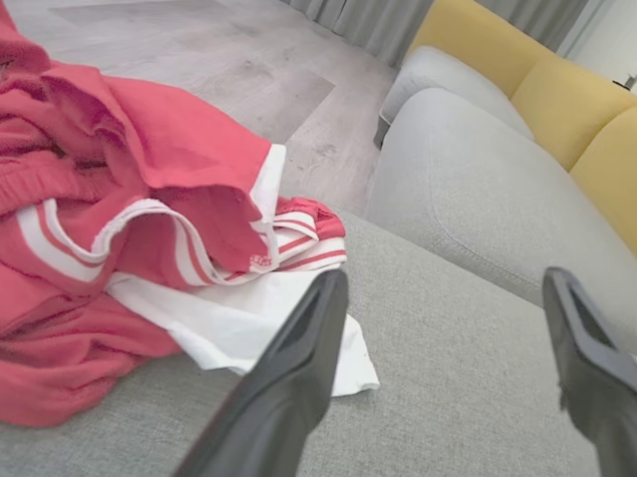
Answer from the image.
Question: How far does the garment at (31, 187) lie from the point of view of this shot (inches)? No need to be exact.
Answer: 9in

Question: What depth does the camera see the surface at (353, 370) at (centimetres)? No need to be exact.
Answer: 27cm

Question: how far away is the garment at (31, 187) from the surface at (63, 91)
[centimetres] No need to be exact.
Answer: 5cm

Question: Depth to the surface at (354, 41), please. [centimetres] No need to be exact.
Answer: 365cm

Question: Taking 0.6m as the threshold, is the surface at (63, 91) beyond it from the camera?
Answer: no

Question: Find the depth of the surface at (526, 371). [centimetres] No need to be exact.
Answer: 34cm

